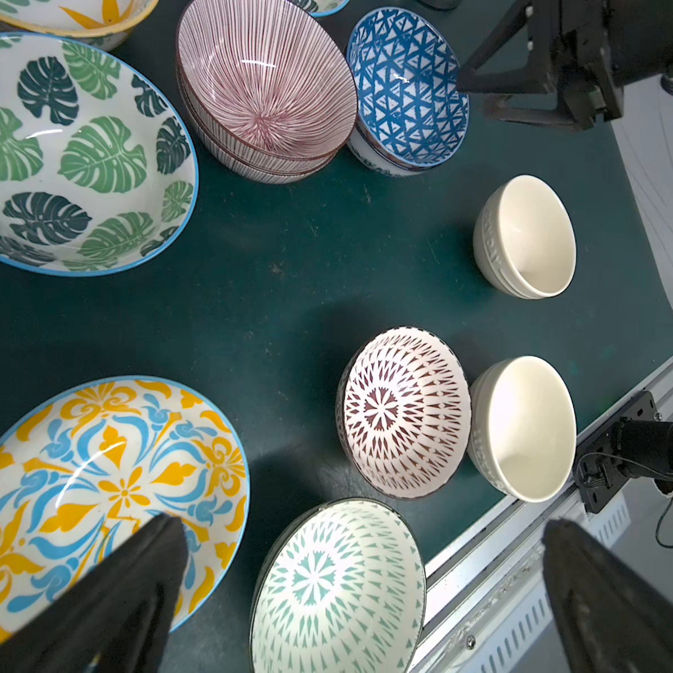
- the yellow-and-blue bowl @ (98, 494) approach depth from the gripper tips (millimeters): 86
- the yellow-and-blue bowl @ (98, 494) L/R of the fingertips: left
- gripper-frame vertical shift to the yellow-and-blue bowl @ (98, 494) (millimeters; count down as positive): 86
